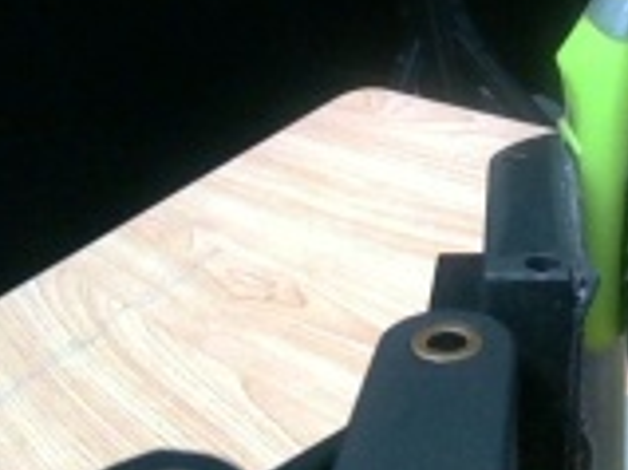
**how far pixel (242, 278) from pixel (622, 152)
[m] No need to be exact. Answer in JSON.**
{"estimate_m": 0.39}

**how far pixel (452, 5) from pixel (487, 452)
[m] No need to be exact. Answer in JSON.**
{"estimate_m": 1.58}

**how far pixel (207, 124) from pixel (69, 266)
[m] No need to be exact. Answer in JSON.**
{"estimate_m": 0.83}

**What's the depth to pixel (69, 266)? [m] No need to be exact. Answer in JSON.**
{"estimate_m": 0.52}

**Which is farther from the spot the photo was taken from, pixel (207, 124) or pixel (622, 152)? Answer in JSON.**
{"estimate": "pixel (207, 124)"}

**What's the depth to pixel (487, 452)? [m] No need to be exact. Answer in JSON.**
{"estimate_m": 0.06}

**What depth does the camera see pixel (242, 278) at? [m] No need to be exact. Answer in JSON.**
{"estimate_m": 0.47}

